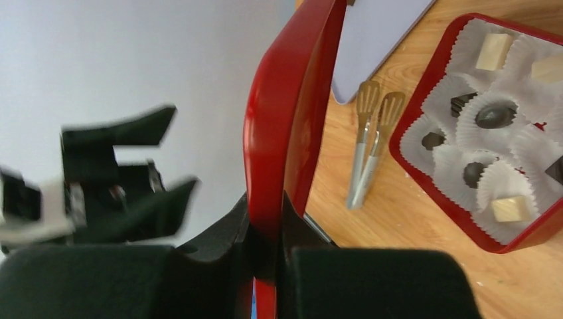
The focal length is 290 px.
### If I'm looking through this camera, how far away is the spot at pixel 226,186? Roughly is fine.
910 millimetres

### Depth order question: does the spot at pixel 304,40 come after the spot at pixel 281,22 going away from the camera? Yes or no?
no

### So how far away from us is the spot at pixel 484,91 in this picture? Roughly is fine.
306 millimetres

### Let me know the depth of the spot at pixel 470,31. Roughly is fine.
308 millimetres

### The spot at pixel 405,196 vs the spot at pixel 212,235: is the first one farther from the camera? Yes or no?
yes

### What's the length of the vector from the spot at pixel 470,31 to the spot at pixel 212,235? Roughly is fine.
358 millimetres

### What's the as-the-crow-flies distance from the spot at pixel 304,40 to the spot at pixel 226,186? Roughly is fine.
844 millimetres

